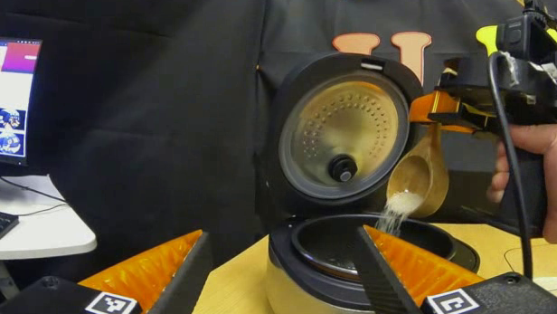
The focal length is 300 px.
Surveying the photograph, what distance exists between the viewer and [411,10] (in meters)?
0.700

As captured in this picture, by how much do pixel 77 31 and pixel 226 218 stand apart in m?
0.804

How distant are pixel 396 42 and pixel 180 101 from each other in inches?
27.39

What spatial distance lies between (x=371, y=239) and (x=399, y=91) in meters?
0.271

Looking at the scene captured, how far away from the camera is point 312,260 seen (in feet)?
0.927

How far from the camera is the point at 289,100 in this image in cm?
31.4

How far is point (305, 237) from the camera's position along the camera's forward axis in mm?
344

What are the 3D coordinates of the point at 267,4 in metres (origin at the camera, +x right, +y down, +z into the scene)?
(-0.049, -0.665, 0.958)

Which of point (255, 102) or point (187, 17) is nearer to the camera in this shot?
point (187, 17)

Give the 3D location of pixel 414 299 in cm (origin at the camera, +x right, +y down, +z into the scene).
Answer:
(4.9, 6.3, 8.6)

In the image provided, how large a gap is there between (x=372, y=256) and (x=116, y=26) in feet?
2.818

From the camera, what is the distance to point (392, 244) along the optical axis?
130 mm

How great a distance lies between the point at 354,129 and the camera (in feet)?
1.223

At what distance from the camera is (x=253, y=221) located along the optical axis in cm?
100.2

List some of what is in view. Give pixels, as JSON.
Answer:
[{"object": "small white side table", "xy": [27, 233]}, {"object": "wooden spoon", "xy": [420, 176]}]

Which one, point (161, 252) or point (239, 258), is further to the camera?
point (239, 258)

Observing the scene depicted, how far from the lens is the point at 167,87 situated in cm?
80.2

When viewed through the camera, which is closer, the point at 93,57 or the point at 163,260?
the point at 163,260
